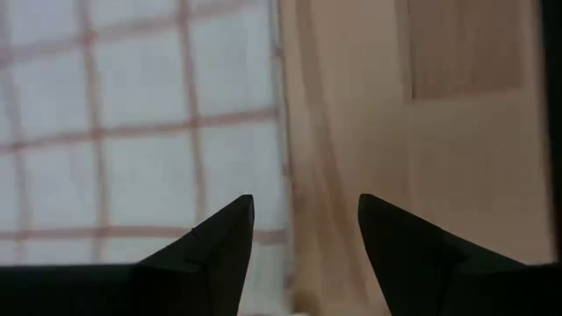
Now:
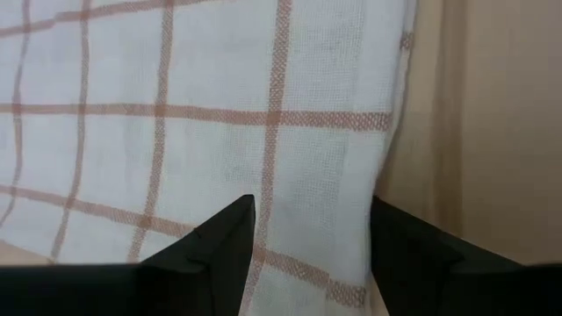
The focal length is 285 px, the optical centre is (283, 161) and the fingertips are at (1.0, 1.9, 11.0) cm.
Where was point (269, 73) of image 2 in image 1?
[181, 85]
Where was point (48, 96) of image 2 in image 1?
out of view
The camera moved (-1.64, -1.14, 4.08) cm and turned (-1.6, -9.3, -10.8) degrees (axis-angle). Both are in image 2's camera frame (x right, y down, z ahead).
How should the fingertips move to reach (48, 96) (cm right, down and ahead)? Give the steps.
In image 1: out of view, so can't triangulate
Depth ≈ 17.7 cm
Right of the camera ≈ -14.8 cm
Down from the camera ≈ -4.0 cm
Offset = (right, down, depth) - fingertips = (-14.8, -4.0, 17.7) - (1.0, 1.9, 11.0) = (-15.8, -5.9, 6.7) cm
Between the fingers? no
